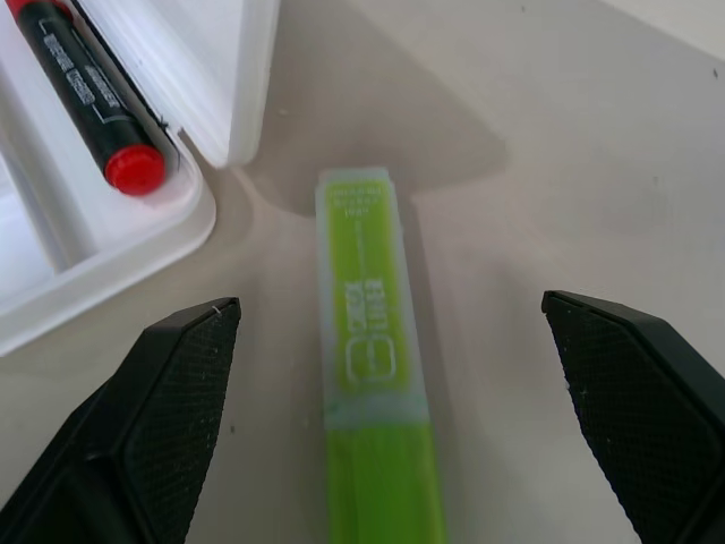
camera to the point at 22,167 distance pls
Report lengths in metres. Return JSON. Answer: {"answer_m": 0.150}
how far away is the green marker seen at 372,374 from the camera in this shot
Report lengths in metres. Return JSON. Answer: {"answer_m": 0.107}
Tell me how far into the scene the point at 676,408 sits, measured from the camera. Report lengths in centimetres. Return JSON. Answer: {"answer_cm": 6.2}
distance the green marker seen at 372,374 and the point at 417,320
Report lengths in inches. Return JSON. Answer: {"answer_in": 1.1}
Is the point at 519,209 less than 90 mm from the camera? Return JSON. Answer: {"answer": false}
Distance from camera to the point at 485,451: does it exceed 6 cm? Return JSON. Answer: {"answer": true}
